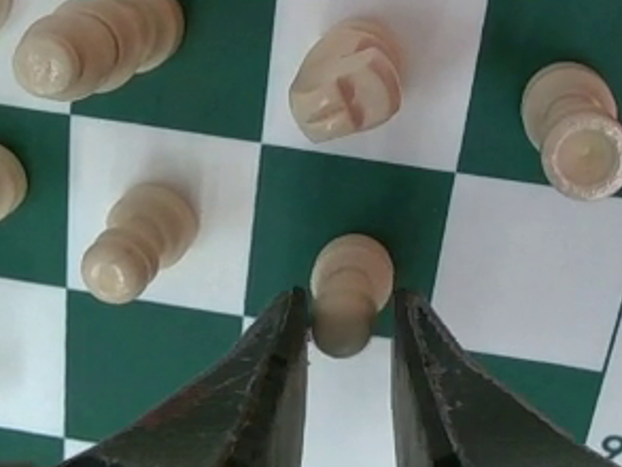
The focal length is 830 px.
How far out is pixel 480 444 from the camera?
8.2 centimetres

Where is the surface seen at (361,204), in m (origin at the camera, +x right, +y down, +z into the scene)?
(0.010, -0.006, 0.160)

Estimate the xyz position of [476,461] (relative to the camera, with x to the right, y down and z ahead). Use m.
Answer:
(0.016, 0.021, 0.078)

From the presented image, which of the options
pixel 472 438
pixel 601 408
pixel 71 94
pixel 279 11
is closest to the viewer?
pixel 472 438

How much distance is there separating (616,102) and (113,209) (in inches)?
3.78

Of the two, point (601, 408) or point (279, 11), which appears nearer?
point (279, 11)

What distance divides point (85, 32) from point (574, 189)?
75mm

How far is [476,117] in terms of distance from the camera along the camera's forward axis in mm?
151

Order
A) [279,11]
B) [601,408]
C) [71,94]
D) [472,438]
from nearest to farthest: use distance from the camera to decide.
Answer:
[472,438] → [71,94] → [279,11] → [601,408]

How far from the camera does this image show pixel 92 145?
0.535 feet

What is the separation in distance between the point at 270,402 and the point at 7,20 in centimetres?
9.7

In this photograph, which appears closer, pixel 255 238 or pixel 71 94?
pixel 71 94

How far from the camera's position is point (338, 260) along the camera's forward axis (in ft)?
0.51

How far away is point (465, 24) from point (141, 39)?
5.6cm

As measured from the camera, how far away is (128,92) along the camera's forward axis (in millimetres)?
158

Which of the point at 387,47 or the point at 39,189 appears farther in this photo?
the point at 39,189

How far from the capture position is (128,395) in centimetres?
18.3

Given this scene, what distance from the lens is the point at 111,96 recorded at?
0.16 meters

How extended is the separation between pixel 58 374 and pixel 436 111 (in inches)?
3.88

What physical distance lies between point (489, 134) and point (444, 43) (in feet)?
0.06

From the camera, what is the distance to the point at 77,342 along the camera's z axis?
180 millimetres

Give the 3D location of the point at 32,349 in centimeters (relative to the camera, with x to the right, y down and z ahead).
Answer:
(-5.9, 2.4, 18.2)

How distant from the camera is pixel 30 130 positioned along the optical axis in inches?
6.45
